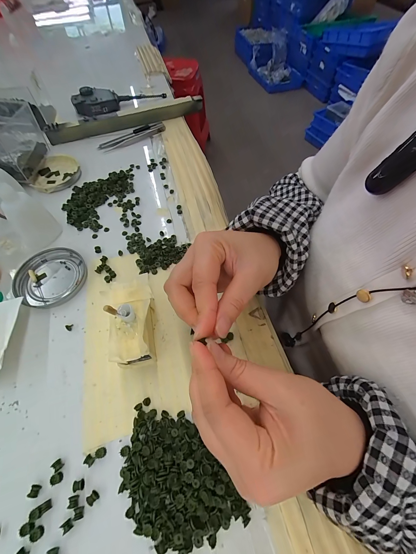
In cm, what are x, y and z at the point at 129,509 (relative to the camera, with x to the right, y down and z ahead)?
(-6.0, 17.8, 17.7)

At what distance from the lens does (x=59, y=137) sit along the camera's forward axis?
1.370ft

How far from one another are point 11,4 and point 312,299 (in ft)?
5.068

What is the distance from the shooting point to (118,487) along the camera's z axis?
0.603 ft

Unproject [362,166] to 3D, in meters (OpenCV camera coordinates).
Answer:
(0.135, -0.096, 0.201)

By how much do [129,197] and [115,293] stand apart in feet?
0.593

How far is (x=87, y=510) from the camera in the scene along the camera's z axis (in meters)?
0.177

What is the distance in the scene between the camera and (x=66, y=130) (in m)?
0.411

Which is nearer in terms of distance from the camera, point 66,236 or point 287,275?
point 287,275

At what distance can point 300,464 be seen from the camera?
0.121 metres

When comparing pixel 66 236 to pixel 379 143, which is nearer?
pixel 379 143

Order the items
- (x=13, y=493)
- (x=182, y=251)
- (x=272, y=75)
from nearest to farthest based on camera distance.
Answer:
(x=13, y=493), (x=182, y=251), (x=272, y=75)

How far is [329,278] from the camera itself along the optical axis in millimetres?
221

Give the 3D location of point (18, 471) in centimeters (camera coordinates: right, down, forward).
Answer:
(-15.5, 16.0, 18.9)

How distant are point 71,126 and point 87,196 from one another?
17.1 centimetres

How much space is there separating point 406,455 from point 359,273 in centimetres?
12.3

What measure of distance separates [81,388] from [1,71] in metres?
0.944

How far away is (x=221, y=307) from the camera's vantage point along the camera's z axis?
17.1cm

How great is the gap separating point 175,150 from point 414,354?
417 millimetres

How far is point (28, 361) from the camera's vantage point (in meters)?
0.232

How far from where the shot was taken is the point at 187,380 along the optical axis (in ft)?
0.742

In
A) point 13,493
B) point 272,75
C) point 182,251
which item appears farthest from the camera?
point 272,75

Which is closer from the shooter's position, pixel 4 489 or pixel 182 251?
pixel 4 489
